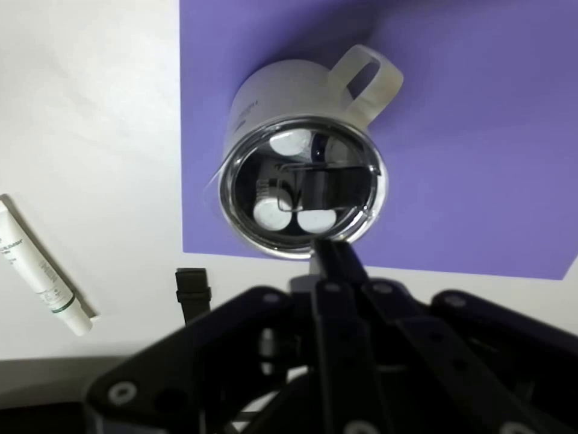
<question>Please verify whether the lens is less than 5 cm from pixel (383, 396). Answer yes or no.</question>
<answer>No</answer>
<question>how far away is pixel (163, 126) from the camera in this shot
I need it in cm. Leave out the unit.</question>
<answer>30.4</answer>
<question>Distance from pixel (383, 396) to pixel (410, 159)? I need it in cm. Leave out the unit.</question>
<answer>27.1</answer>
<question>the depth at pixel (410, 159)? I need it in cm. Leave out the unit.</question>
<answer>32.9</answer>
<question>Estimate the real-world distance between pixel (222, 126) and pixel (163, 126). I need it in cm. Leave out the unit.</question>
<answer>4.1</answer>
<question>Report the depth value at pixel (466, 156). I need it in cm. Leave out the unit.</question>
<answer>33.1</answer>
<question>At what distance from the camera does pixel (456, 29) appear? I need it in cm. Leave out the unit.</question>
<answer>28.1</answer>
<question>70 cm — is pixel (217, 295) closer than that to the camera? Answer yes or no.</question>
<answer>Yes</answer>
